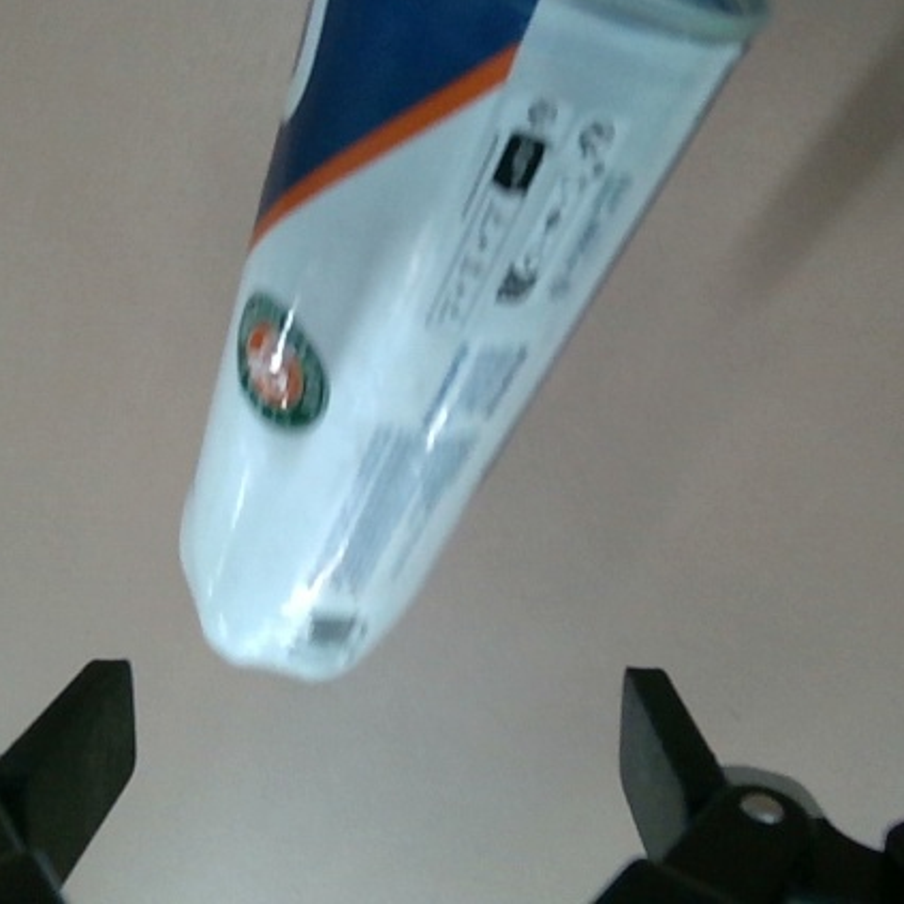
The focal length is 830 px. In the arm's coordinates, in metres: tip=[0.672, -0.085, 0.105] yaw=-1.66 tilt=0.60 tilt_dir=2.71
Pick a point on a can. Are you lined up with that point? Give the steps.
Can: at (522, 43)
Where the gripper would land if lowered vertically: (431, 541)
Error right in the picture: about 0.019 m
Error up in the picture: about 0.118 m
Picture right, in the arm's axes = (cos(yaw), sin(yaw)) = (cos(-1.66), sin(-1.66)) = (-0.089, -0.996)
Picture up, in the arm's axes = (-sin(yaw), cos(yaw)) = (0.996, -0.089)
Move = error right * picture right + error up * picture up = 0.019 * (-0.089, -0.996) + 0.118 * (0.996, -0.089) = (0.116, -0.029) m
Target = tip + move = (0.672, -0.085) + (0.116, -0.029) = (0.788, -0.114) m
Distance to move = sqrt(0.116^2 + (-0.029)^2) = 0.120 m
Lined up (within 0.02 m)? 0.120 >= 0.02, so no
